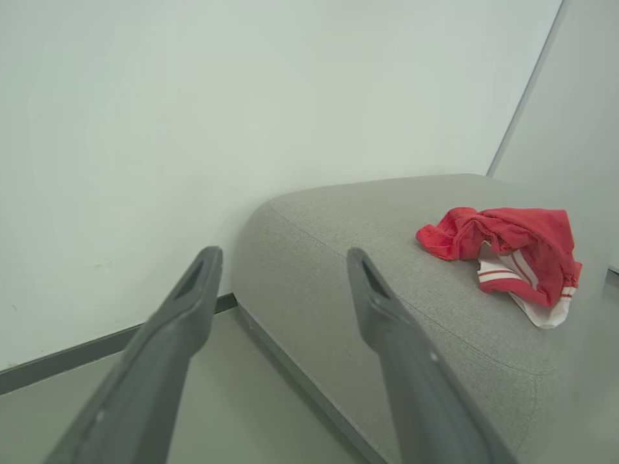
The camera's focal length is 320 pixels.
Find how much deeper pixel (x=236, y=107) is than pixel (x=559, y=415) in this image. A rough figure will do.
0.2 metres.
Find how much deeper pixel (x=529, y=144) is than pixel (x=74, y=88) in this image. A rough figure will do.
1.0 metres.
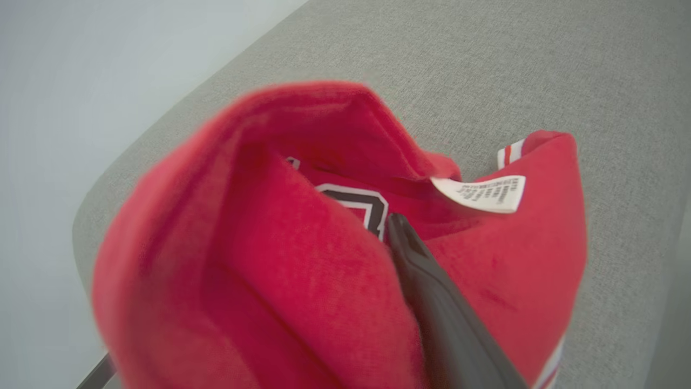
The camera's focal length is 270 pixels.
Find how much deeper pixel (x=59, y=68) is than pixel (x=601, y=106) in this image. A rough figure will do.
0.1 metres.
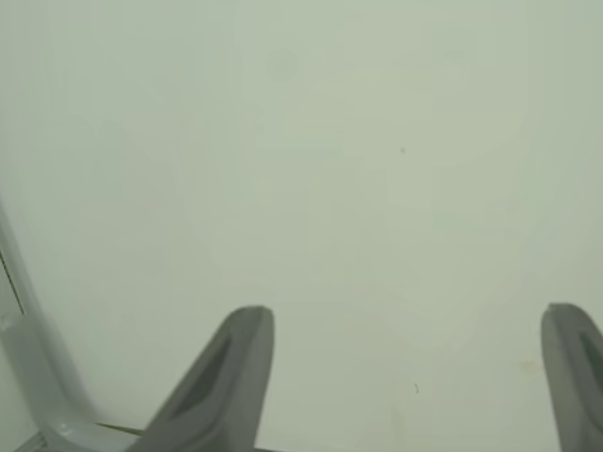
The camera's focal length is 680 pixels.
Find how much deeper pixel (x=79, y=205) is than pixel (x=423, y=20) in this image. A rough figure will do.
0.3 metres.
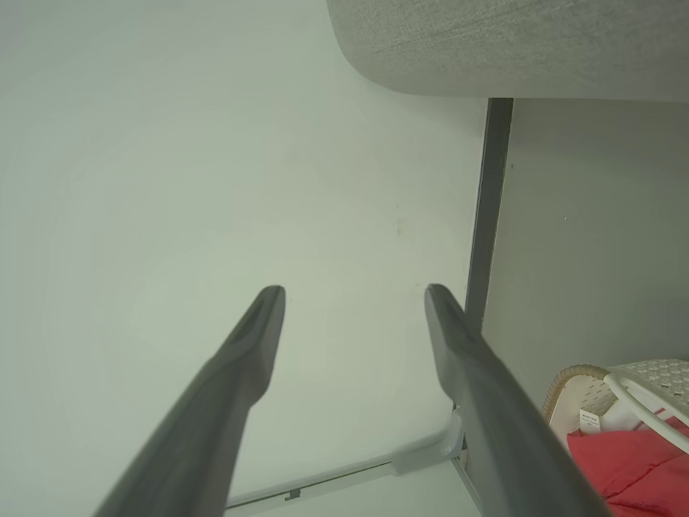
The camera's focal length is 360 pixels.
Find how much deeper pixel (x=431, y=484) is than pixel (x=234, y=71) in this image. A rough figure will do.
0.3 metres.
